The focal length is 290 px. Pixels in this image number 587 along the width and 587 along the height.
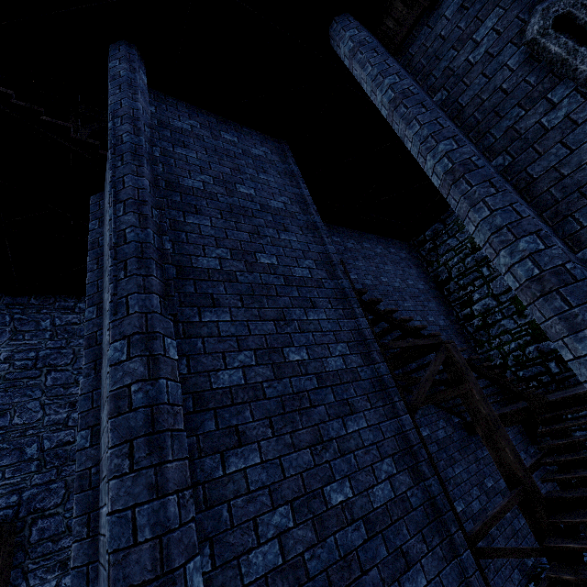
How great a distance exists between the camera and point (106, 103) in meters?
5.23

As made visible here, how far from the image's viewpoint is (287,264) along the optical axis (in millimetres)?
4523

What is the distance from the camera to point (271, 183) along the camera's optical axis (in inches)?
219

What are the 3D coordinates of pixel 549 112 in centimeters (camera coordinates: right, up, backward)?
(289, 204, -331)

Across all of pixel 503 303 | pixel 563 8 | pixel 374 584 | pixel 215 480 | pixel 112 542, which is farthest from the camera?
pixel 503 303

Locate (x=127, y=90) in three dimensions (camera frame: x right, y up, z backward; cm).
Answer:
(-222, 271, -391)

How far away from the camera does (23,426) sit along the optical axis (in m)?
7.28

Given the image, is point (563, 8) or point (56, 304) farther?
point (56, 304)

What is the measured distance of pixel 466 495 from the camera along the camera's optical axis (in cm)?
653

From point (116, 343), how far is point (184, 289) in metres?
1.16

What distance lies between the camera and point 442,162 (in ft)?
11.3

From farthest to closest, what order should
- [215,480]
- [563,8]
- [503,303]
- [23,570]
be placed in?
[503,303] > [23,570] > [563,8] > [215,480]

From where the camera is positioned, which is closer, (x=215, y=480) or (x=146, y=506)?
(x=146, y=506)

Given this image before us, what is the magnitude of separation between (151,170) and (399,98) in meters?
3.35

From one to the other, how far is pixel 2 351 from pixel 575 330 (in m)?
11.6

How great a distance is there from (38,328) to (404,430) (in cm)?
1006

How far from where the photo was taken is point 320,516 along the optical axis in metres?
2.77

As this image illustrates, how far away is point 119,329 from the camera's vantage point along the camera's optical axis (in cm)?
233

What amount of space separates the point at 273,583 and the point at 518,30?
6.35 m

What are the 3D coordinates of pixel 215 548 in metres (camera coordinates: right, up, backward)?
(-0.60, -1.95, -2.25)

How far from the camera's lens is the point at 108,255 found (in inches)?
111

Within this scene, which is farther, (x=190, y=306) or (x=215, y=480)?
(x=190, y=306)

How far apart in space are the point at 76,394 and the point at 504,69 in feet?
37.0
